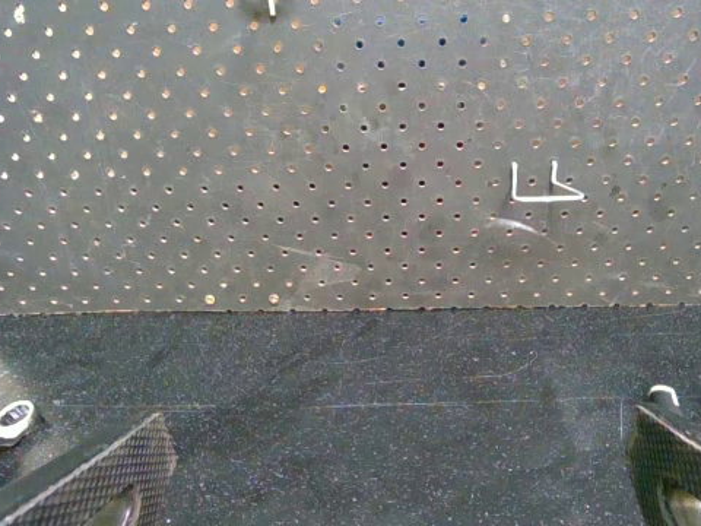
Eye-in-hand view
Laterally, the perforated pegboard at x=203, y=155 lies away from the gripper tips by 0.143 metres left.
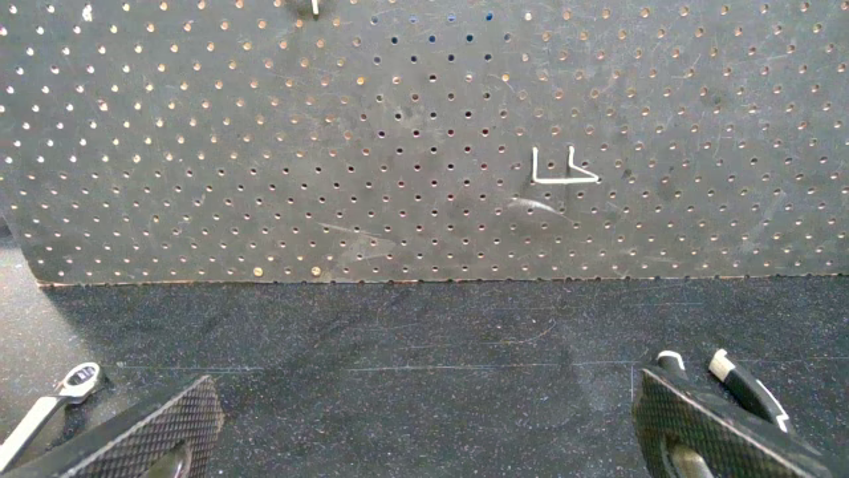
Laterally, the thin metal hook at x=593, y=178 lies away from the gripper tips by 0.112 metres right.
